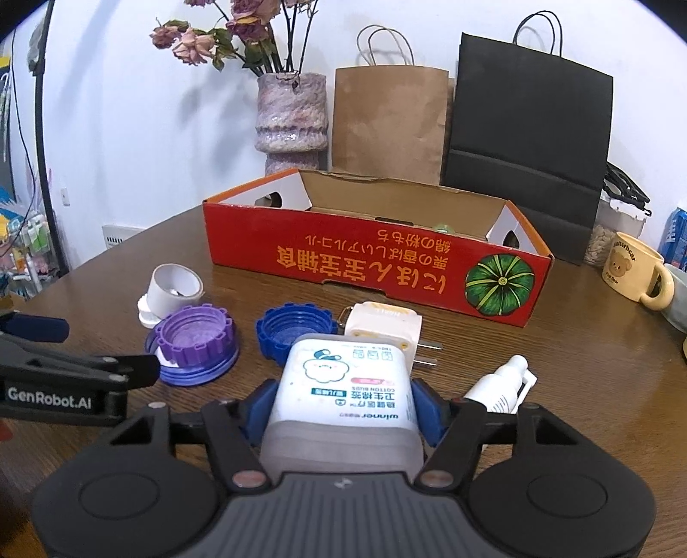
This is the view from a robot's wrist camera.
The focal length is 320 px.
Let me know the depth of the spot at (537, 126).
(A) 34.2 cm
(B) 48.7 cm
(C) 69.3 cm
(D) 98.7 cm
A
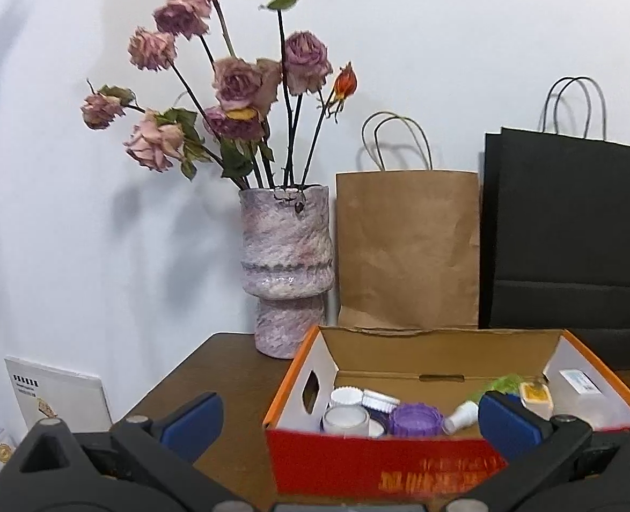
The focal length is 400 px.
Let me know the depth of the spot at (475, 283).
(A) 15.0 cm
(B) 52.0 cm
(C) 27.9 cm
B
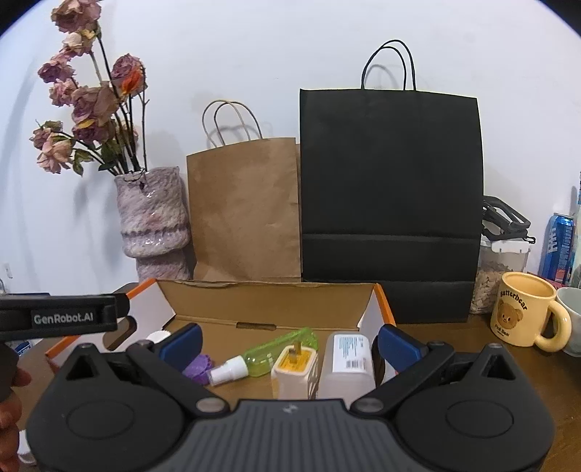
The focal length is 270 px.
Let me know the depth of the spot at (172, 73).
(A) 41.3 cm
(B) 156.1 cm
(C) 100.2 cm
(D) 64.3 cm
A
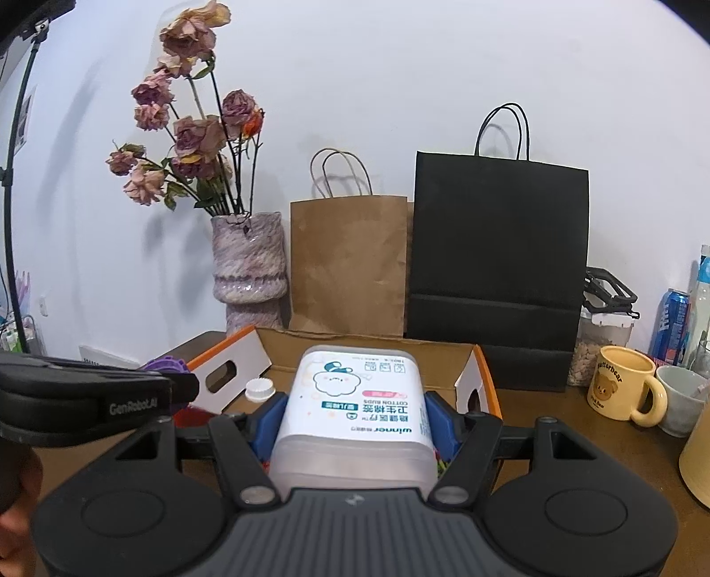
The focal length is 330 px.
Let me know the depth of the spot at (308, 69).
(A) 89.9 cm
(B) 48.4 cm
B
